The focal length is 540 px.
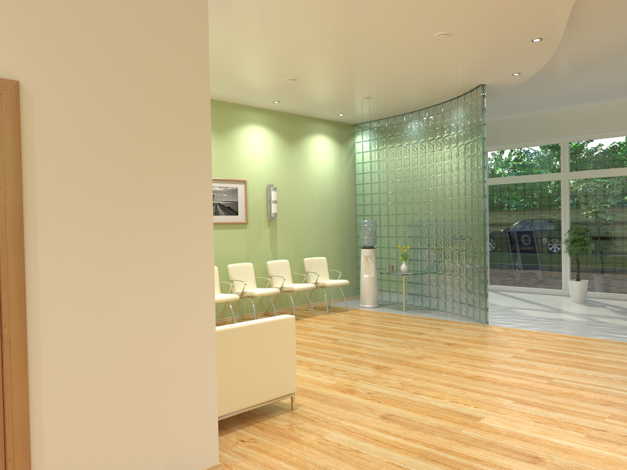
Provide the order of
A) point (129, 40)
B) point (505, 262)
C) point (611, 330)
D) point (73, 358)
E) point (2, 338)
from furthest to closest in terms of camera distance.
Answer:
point (505, 262)
point (611, 330)
point (129, 40)
point (73, 358)
point (2, 338)

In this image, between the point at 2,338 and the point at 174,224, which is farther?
the point at 174,224

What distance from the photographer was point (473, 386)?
4.77 m

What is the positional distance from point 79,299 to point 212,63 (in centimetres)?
437

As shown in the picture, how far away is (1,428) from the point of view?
2399 mm

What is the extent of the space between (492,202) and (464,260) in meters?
3.58

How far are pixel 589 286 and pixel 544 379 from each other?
5.93m

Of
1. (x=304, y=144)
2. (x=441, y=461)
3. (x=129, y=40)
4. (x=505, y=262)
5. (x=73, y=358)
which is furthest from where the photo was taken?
(x=505, y=262)

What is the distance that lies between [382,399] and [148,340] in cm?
227

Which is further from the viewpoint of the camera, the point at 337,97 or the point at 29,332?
the point at 337,97

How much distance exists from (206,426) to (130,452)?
0.47m

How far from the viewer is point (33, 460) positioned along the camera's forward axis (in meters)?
2.49

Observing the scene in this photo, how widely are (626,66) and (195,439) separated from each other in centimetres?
733

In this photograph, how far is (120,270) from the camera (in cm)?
278

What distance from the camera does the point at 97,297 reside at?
8.84 ft

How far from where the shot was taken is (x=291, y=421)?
400 cm

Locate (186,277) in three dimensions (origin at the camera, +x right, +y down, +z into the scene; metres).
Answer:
(-0.72, 0.24, 3.06)

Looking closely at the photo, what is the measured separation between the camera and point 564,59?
696cm

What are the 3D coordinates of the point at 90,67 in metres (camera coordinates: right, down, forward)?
(-1.10, -0.82, 2.67)

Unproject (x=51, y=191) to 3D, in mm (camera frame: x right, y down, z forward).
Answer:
(-1228, -205, 2541)

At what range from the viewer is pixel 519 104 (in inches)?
379

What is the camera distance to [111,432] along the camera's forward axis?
2750mm

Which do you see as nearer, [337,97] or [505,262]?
[337,97]
